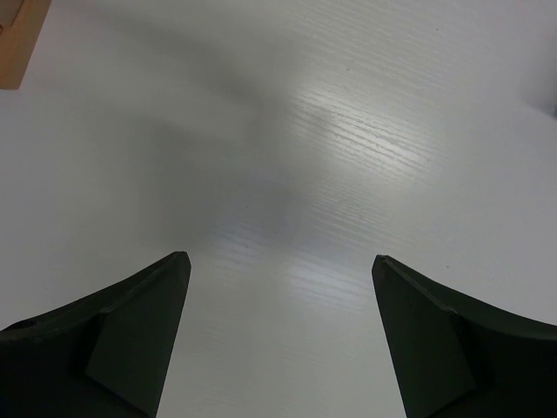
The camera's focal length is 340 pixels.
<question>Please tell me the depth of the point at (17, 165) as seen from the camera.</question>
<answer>214 millimeters</answer>
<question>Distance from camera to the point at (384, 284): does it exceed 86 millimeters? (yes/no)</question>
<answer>yes</answer>
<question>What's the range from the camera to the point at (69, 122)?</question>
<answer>206 millimeters</answer>
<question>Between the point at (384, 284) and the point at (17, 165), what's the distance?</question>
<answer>230 millimeters</answer>
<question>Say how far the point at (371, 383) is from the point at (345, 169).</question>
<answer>180 millimeters</answer>
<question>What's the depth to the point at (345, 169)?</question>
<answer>221 millimeters</answer>
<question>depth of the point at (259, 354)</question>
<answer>266 millimeters</answer>
